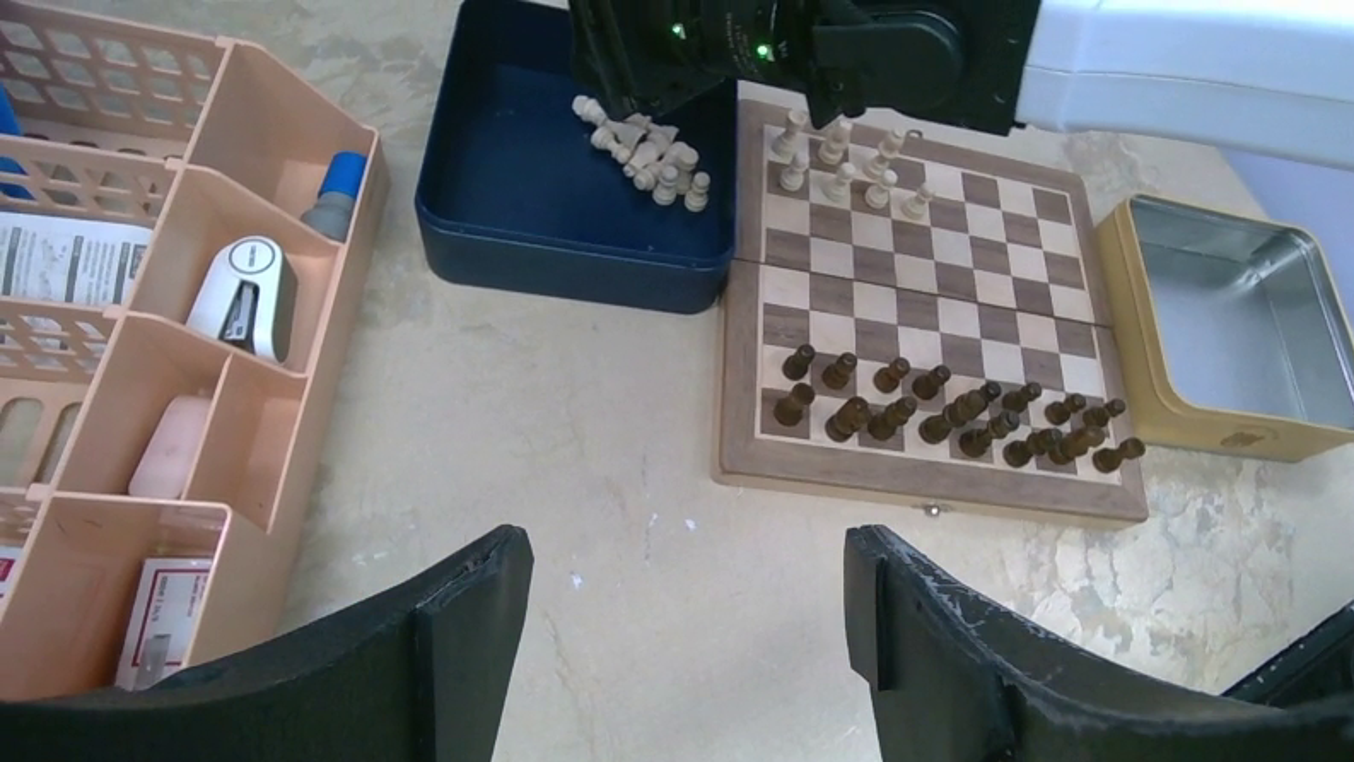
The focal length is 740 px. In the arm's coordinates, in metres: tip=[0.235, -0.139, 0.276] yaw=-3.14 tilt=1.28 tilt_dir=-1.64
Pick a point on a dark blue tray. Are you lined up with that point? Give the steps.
Dark blue tray: pixel (589, 260)
Going straight down, the gripper lands at: (602, 677)
Offset right in the picture ≈ -0.029 m
Offset up in the picture ≈ 0.219 m
Picture right, in the arm's axes = (cos(yaw), sin(yaw)) = (cos(-3.14), sin(-3.14)) = (-1.000, -0.002)
Picture up, in the arm's axes = (-sin(yaw), cos(yaw)) = (0.002, -1.000)
Move = offset right × picture right + offset up × picture up = -0.029 × (-1.000, -0.002) + 0.219 × (0.002, -1.000) = (0.029, -0.219) m
Goal = tip + move = (0.235, -0.139) + (0.029, -0.219) = (0.264, -0.358) m
Length of the move = √(0.029² + (-0.219)²) = 0.221 m
Lined up (within 0.02 m)? 0.221 ≥ 0.02, so no
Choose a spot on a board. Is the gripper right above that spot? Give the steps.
Board: pixel (962, 289)
Going straight down, the gripper lands at: (602, 677)
Offset right in the picture ≈ 0.225 m
Offset up in the picture ≈ 0.259 m
Picture right, in the arm's axes = (cos(yaw), sin(yaw)) = (cos(-3.14), sin(-3.14)) = (-1.000, -0.002)
Picture up, in the arm's axes = (-sin(yaw), cos(yaw)) = (0.002, -1.000)
Move = offset right × picture right + offset up × picture up = 0.225 × (-1.000, -0.002) + 0.259 × (0.002, -1.000) = (-0.224, -0.259) m
Goal = tip + move = (0.235, -0.139) + (-0.224, -0.259) = (0.011, -0.398) m
Length of the move = √((-0.224)² + (-0.259)²) = 0.342 m
Lined up (within 0.02 m)? 0.342 ≥ 0.02, so no
